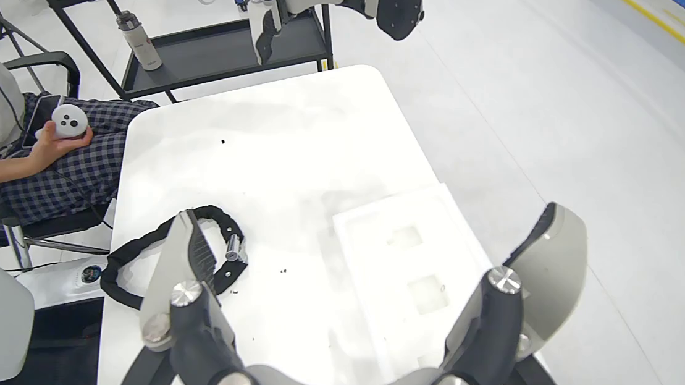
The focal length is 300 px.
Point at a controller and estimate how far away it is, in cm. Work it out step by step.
Pixel: (69, 123)
Opposite edges: (55, 122), (87, 119)
Span in pixels = √((87 − 55)² + (122 − 119)²) = 32 px
Real span ≈ 6.4 cm
Distance from the camera = focal length × real span / span in pixels = 300 × 6.4 / 32 = 60.0 cm
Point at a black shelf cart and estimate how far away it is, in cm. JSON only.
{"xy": [173, 47], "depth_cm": 109.4}
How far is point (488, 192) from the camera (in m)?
1.23
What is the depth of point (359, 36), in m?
1.86
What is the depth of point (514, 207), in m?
1.18
